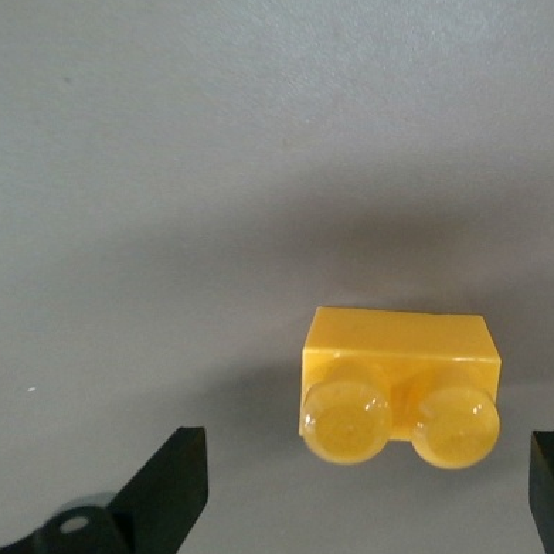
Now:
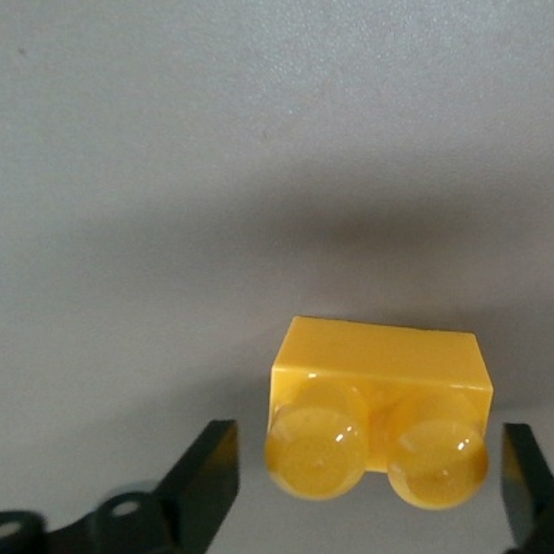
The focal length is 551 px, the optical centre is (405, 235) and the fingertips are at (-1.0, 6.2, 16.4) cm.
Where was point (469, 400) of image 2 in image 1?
[480, 371]
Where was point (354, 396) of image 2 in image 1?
[377, 371]
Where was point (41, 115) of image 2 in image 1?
[85, 135]
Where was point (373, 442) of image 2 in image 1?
[396, 412]
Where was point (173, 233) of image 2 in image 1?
[204, 236]
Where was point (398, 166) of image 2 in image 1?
[406, 166]
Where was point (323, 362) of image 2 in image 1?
[348, 343]
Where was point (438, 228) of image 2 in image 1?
[445, 221]
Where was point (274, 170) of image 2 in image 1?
[294, 175]
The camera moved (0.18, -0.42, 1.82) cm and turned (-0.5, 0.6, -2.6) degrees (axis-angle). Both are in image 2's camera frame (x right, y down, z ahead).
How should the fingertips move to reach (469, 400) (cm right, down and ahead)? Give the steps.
Same point in image 1: (480, 371)
Lens distortion: small
Without the rotation = (480, 371) rotated by (0.5, -0.6, 2.6) degrees = (468, 369)
Shift in y = 369 - 400 = -31 px
Pixels from centre = 369 - 235 = 134 px
Depth = (focal length × move down - pixels from centre × move ahead) / shift = (551 × (-0.42) - 134 × 1.82) / (-31) = (-231.42 - 243.88) / (-31) = -475.3 / (-31) = 15.3 cm
Right of the camera = (x - centre x) × depth / focal length = (469 - 405) × 15.3 / 551 = 1.8 cm
Down from the camera = (y - centre y) × depth / focal length = (400 - 235) × 15.3 / 551 = 4.6 cm
Offset = (right, down, depth) - fingertips = (1.8, 4.6, 15.3) - (-1.0, 6.2, 16.4) = (2.8, -1.6, -1.1) cm
Is that point where the fingertips would close? maybe
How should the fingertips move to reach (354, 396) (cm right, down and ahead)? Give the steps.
Same point in image 1: (377, 371)
Lens distortion: small
Without the rotation = (377, 371) rotated by (0.5, -0.6, 2.6) degrees = (365, 364)
Shift in y = 364 - 396 = -32 px
Pixels from centre = 364 - 235 = 129 px
Depth = (focal length × move down - pixels from centre × move ahead) / shift = (551 × (-0.42) - 129 × 1.82) / (-32) = (-231.42 - 234.78) / (-32) = -466.2 / (-32) = 14.6 cm
Right of the camera = (x - centre x) × depth / focal length = (354 - 405) × 14.6 / 551 = -1.4 cm
Down from the camera = (y - centre y) × depth / focal length = (396 - 235) × 14.6 / 551 = 4.3 cm
Offset = (right, down, depth) - fingertips = (-1.4, 4.3, 14.6) - (-1.0, 6.2, 16.4) = (-0.4, -1.9, -1.8) cm
Is that point where the fingertips would close? no
